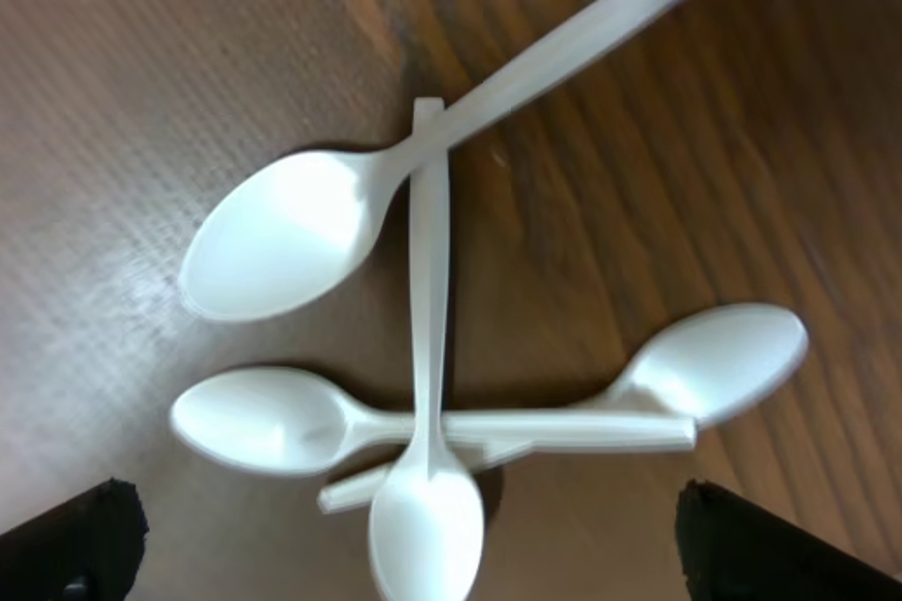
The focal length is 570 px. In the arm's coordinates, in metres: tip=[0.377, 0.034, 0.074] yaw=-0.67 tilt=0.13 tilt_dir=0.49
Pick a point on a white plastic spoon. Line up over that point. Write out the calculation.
White plastic spoon: at (424, 509)
Spot straight below the gripper: (385, 328)
Offset right in the image ≈ 0.012 m
Offset up in the image ≈ -0.058 m
Image right, in the arm's axes = (cos(yaw), sin(yaw)) = (cos(-0.67), sin(-0.67)) = (0.784, -0.621)
Image up, in the arm's axes = (-sin(yaw), cos(yaw)) = (0.621, 0.784)
Move = offset right × image right + offset up × image up = 0.012 × (0.784, -0.621) + (-0.058) × (0.621, 0.784) = (-0.027, -0.053) m
New position = tip + move = (0.377, 0.034) + (-0.027, -0.053) = (0.350, -0.019) m
Distance to move = √((-0.027)² + (-0.053)²) = 0.059 m
Lined up before moving (within 0.02 m)? 0.059 ≥ 0.02, so no
